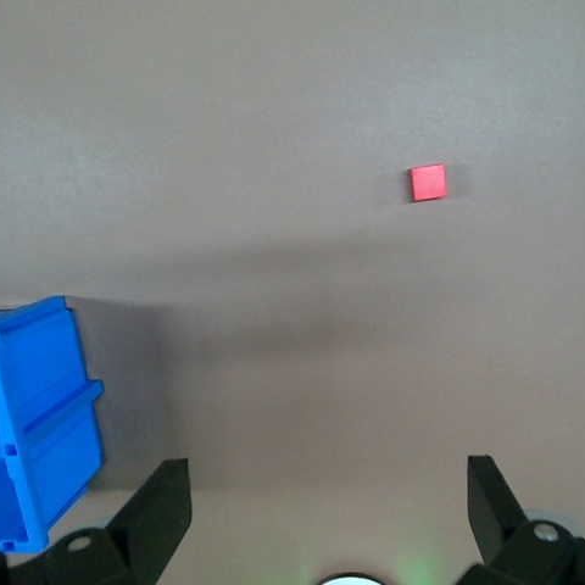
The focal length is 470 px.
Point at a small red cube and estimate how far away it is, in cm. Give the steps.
Location: (429, 185)
Endpoints: (427, 166), (431, 199)
Size in the image = √((431 − 427)² + (199 − 166)²) = 33 px
True size ≈ 3.5 cm
Depth = focal length × true size ÷ size in the image = 470 × 3.5 ÷ 33 = 49.8 cm
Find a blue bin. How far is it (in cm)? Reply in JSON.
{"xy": [34, 445], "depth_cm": 49.7}
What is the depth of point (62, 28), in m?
0.511
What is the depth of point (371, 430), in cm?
61.3
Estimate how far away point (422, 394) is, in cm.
59.7
